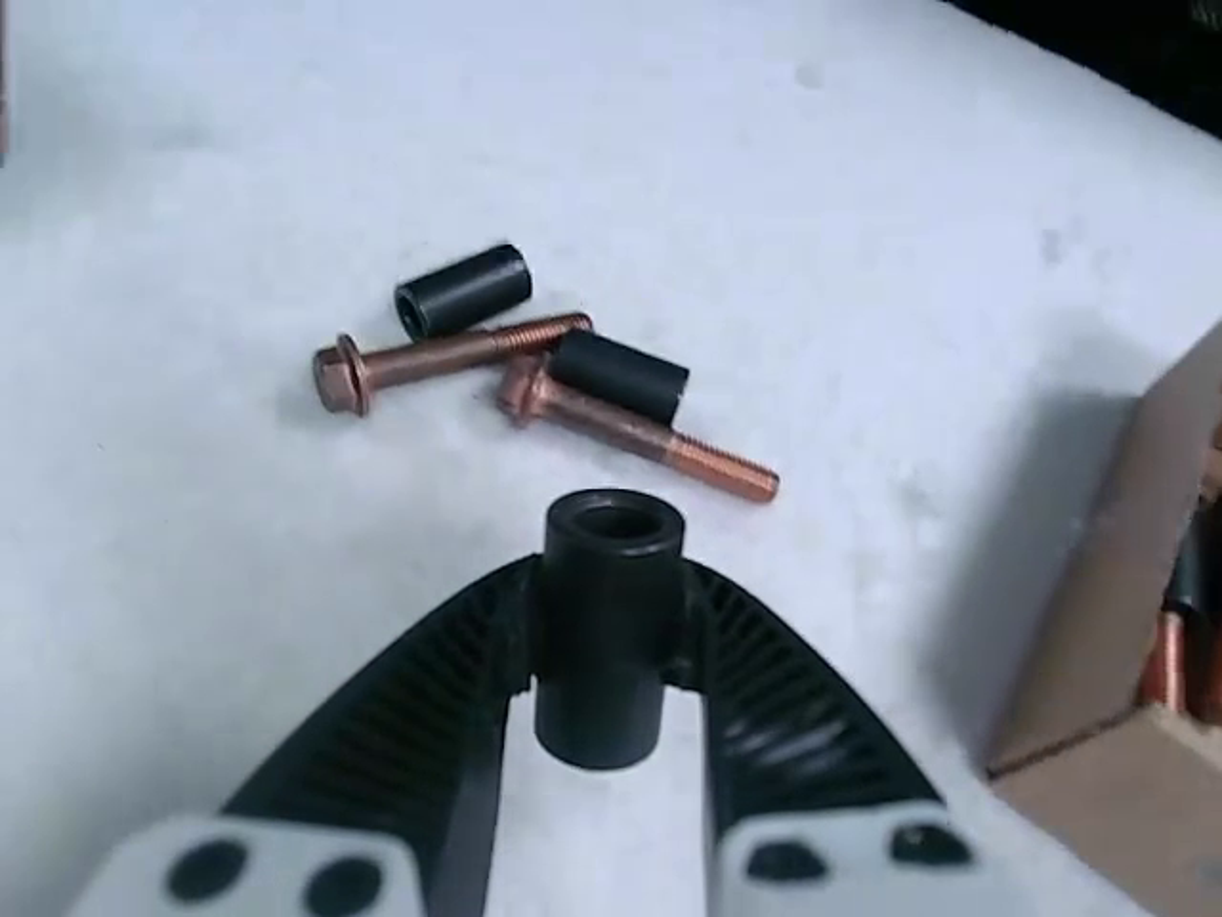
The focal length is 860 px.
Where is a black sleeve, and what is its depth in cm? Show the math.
Pixel: (606, 660)
Endpoints: (603, 770), (620, 490)
Span in the image = sqrt((620 - 603)^2 + (770 - 490)^2) = 281 px
True span ≈ 4.1 cm
Distance from the camera = focal length * true span / span in the image = 860 * 4.1 / 281 = 12.5 cm
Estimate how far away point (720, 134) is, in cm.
30.2
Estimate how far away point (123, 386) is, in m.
0.197
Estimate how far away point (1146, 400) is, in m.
0.258
